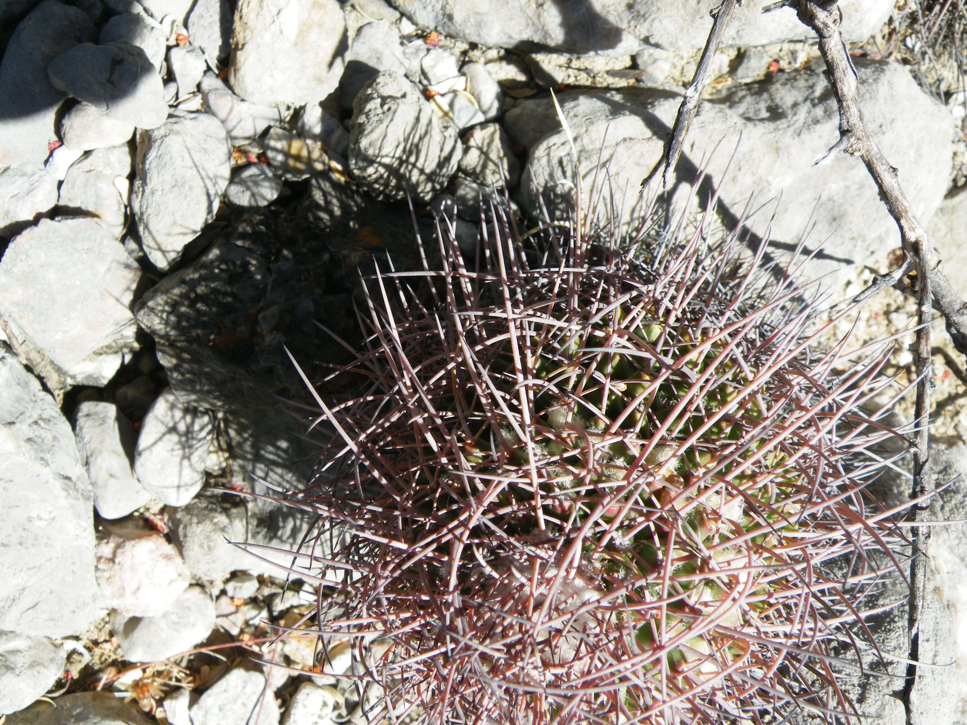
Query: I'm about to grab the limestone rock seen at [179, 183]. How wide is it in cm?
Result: To fit around the limestone rock seen at [179, 183], the fingers should spread 2.8 cm.
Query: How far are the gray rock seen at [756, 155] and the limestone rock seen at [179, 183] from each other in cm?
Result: The 3D distance between the gray rock seen at [756, 155] and the limestone rock seen at [179, 183] comes to 18.5 cm.
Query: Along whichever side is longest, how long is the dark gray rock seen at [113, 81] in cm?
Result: End to end, the dark gray rock seen at [113, 81] spans about 3.8 cm.
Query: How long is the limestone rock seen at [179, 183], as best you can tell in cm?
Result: The overall length of the limestone rock seen at [179, 183] works out to 5.1 cm.
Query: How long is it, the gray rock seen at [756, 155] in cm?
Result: Tip to tip, the gray rock seen at [756, 155] measures about 14.2 cm.
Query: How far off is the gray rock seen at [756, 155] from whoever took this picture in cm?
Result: In this image, the depth of the gray rock seen at [756, 155] is roughly 24.6 cm.
